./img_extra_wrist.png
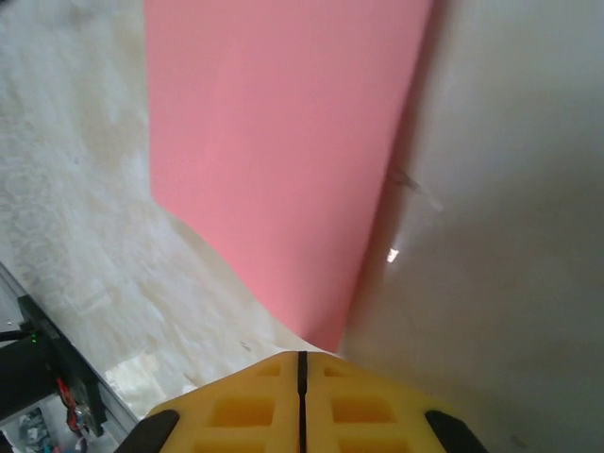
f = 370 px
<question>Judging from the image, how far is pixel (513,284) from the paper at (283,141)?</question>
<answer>58 mm</answer>
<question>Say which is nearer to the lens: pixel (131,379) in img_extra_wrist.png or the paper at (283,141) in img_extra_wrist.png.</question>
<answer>the paper at (283,141) in img_extra_wrist.png</answer>
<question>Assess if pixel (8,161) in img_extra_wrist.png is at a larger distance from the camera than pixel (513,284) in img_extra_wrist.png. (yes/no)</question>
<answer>yes</answer>
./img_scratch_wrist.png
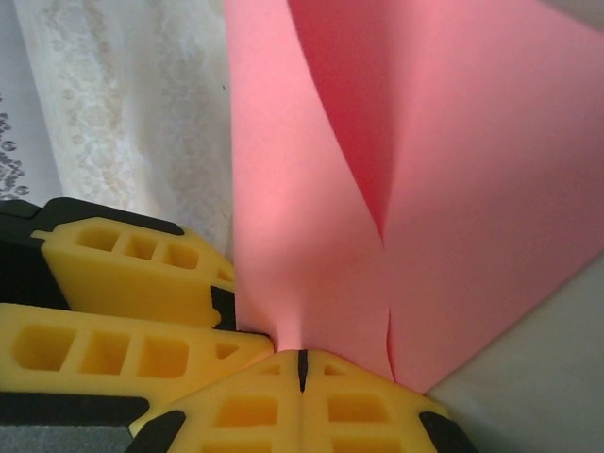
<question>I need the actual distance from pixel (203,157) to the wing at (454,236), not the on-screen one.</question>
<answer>89 mm</answer>
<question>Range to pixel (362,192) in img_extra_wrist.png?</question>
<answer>80 mm</answer>
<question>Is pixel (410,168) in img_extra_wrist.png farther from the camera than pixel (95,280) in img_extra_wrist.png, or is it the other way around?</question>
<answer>pixel (95,280) in img_extra_wrist.png</answer>
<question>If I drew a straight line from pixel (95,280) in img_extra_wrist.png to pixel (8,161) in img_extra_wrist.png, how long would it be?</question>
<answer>154 mm</answer>
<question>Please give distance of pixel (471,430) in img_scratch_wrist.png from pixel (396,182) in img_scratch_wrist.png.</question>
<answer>45 mm</answer>
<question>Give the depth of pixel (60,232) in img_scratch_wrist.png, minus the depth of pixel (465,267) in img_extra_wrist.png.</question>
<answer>32 mm</answer>
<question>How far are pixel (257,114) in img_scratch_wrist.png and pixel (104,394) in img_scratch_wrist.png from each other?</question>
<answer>63 mm</answer>
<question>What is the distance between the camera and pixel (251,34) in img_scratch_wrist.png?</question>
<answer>71 mm</answer>
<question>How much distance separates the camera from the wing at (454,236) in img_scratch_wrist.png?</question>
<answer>55 mm</answer>
